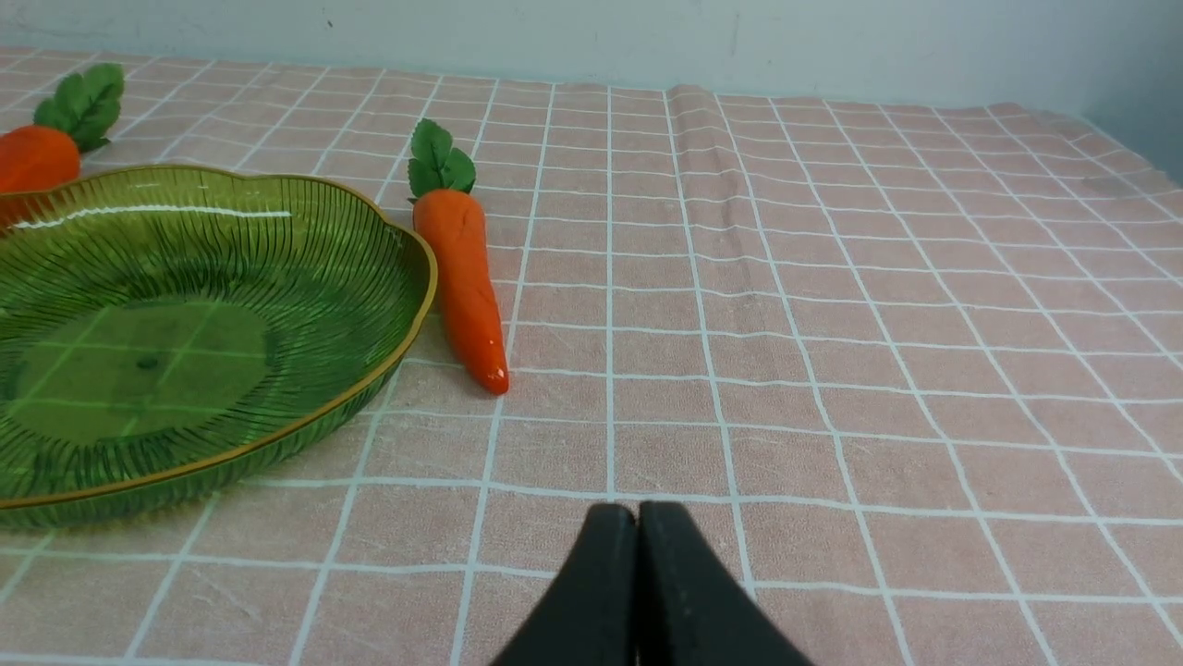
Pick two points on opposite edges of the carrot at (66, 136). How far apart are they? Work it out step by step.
Physical size ≈ 4.1 cm
Edge pixels: (38, 105), (82, 154)
Size in the image = √((82 - 38)² + (154 - 105)²) = 66 px
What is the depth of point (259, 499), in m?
0.304
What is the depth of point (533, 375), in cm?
37.7
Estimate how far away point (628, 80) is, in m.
0.713
